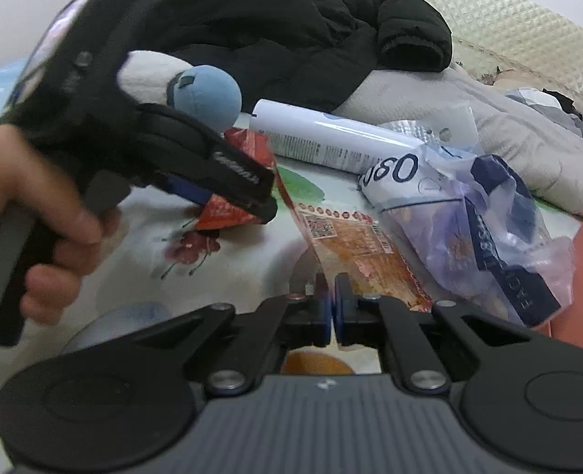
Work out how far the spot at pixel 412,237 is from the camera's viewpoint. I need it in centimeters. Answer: Around 26.3 cm.
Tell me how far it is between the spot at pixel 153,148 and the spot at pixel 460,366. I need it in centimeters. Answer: Around 13.6 cm.
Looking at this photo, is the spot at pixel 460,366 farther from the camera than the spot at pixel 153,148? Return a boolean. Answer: False
